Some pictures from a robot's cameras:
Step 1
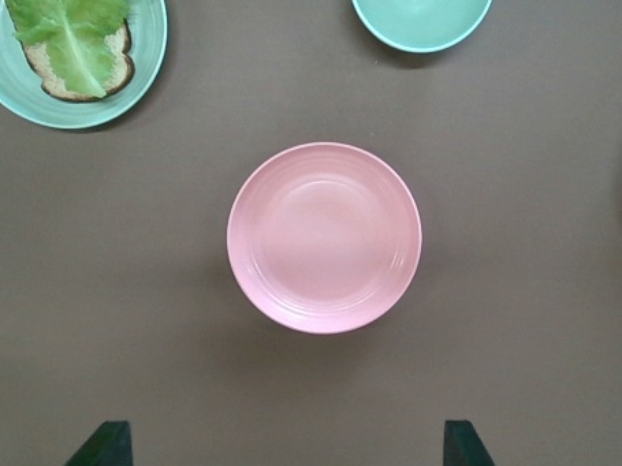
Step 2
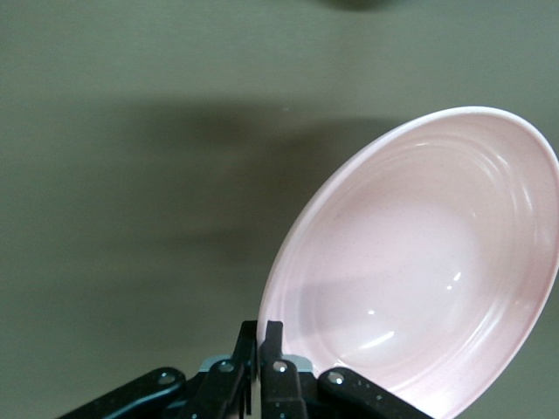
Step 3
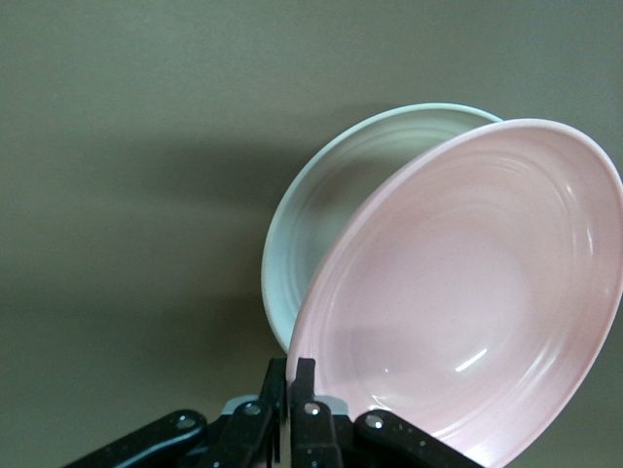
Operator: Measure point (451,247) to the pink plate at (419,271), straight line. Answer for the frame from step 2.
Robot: 0.022m
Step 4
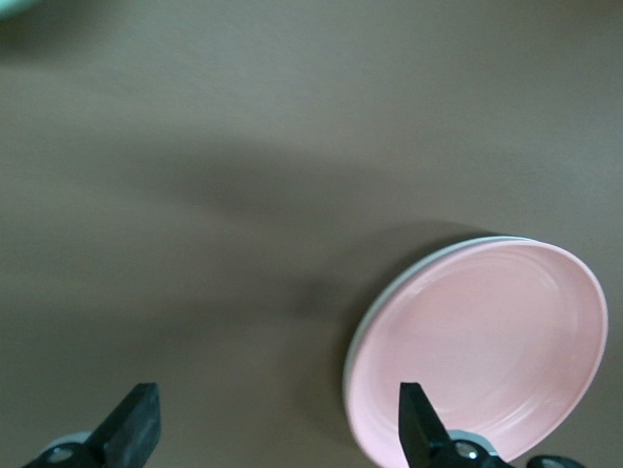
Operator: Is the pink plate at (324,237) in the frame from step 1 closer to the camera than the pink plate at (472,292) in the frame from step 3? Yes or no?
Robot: No
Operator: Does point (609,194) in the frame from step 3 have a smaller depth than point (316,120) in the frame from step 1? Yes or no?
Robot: Yes
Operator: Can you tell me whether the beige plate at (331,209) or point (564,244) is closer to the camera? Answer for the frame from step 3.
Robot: Point (564,244)
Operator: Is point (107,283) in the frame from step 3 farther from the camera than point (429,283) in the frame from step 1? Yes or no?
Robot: No
